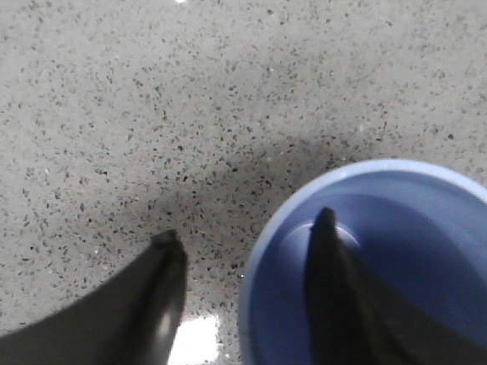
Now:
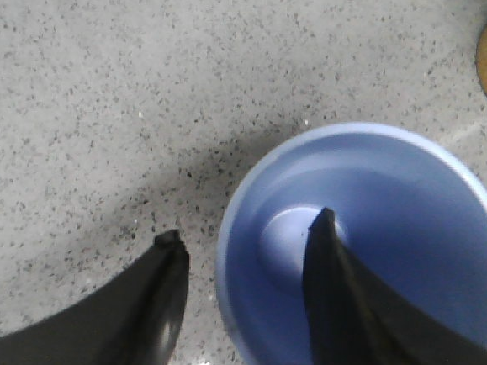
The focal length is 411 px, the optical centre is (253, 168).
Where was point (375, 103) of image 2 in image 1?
out of view
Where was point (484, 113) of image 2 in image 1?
out of view
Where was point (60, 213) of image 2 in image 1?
[474, 94]
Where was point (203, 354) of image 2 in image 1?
out of view
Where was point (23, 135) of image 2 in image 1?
[457, 13]
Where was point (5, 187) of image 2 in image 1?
[430, 54]
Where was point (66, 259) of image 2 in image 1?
[469, 137]
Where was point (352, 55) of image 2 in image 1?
out of view
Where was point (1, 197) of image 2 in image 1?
[425, 60]
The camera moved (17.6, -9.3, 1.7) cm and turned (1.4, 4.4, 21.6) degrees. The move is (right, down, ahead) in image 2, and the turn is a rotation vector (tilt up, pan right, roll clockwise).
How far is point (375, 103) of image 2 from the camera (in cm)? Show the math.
Same point in image 1: out of view, so can't triangulate
Depth by eye ≈ 22.5 cm
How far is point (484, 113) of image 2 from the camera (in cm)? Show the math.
Same point in image 1: out of view, so can't triangulate
Depth by eye ≈ 22.6 cm
